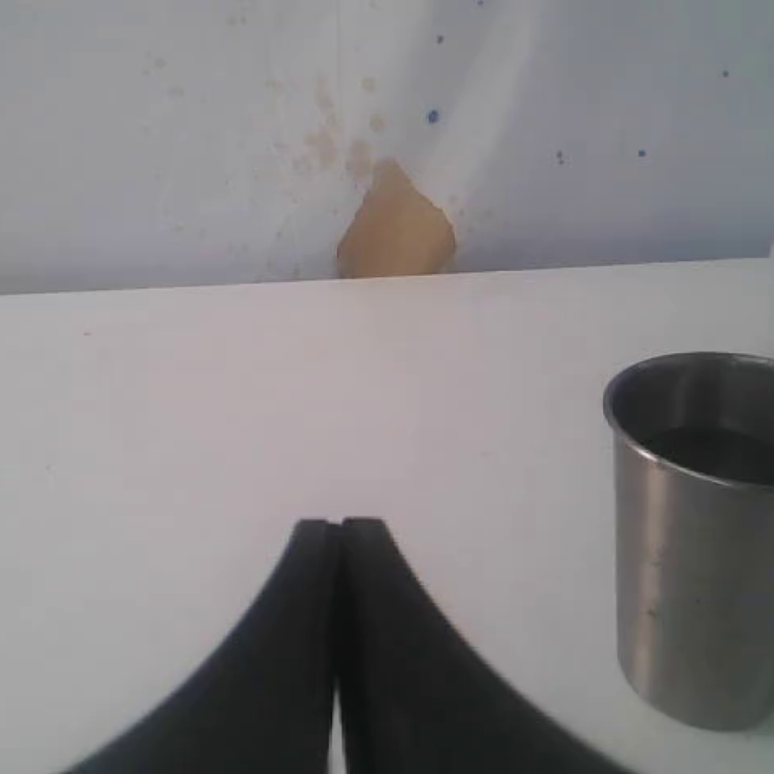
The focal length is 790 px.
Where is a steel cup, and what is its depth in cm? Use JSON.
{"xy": [724, 534], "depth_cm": 25.2}
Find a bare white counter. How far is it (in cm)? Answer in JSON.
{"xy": [137, 420], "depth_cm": 52.1}
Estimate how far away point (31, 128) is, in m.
0.696
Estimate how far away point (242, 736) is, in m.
0.064
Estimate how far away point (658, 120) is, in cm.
68.6
